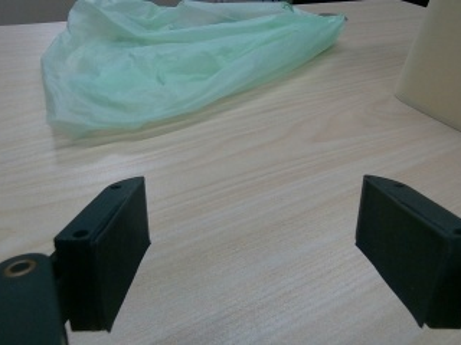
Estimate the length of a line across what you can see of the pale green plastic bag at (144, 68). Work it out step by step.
True span ≈ 24.3 cm
Opposite edges: (42, 68), (294, 68)
Apparent span = 294 - 42 = 252 px
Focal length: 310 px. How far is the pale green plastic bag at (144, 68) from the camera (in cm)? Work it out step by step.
Depth = focal length * true span / apparent span = 310 * 24.3 / 252 = 29.9 cm
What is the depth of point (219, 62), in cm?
29.3
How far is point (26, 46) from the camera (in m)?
0.344
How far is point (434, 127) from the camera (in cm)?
27.2
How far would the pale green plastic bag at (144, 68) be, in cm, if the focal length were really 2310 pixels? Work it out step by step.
Depth = focal length * true span / apparent span = 2310 * 24.3 / 252 = 222.8 cm
